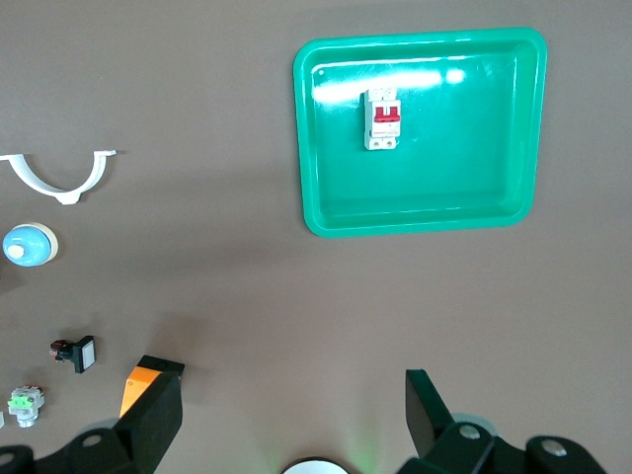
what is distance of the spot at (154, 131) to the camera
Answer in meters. Its depth is about 0.534 meters.
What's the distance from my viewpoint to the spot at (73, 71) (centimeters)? Roughly 50.9 centimeters.
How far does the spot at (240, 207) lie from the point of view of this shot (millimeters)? The depth is 568 millimeters.
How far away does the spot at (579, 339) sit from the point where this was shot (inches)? That's 25.6 inches.
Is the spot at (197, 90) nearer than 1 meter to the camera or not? Yes.
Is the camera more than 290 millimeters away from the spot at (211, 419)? Yes.
